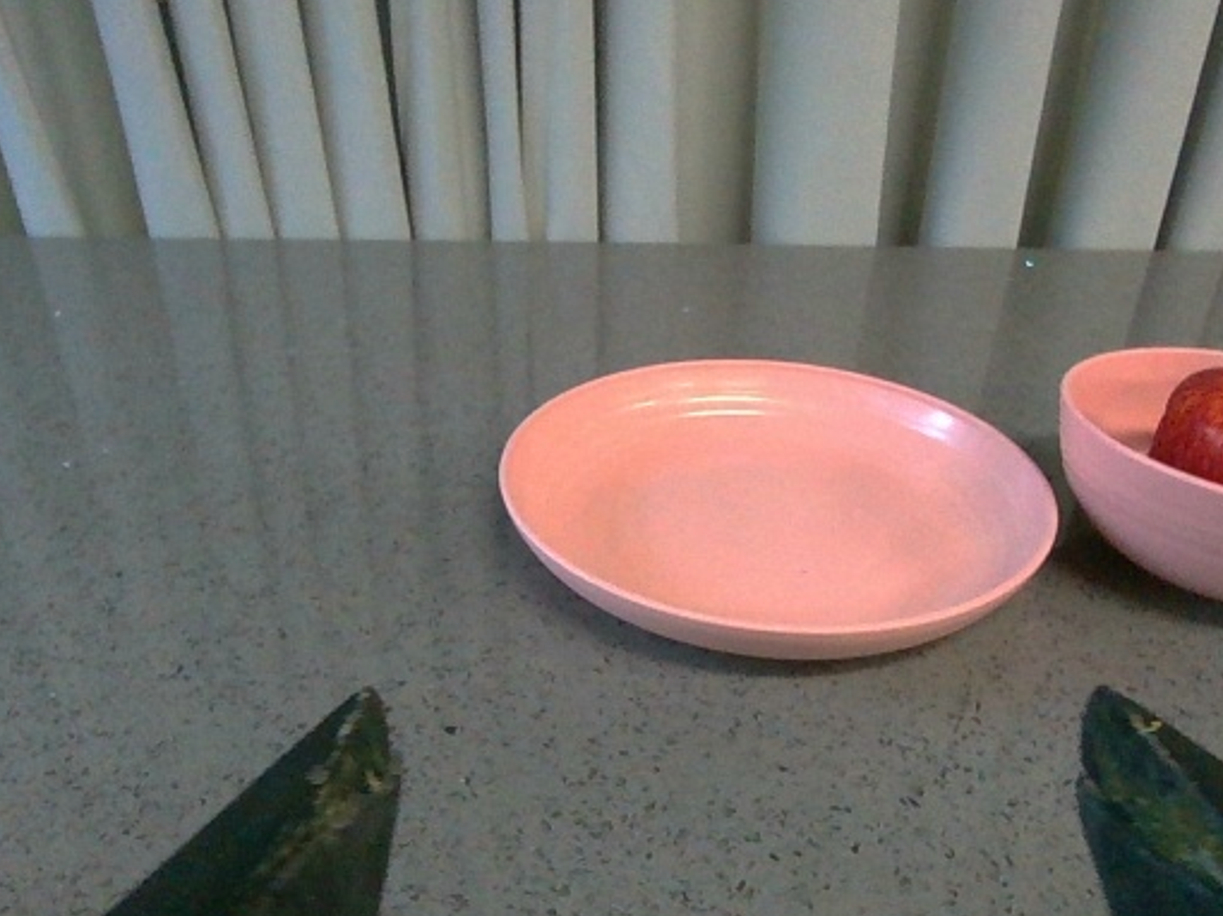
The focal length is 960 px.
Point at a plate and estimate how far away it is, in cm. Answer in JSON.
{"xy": [775, 499], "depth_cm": 37.2}
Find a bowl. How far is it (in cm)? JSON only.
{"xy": [1209, 547], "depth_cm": 29.0}
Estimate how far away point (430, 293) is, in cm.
60.0
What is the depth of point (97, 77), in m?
0.672
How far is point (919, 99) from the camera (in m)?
0.695
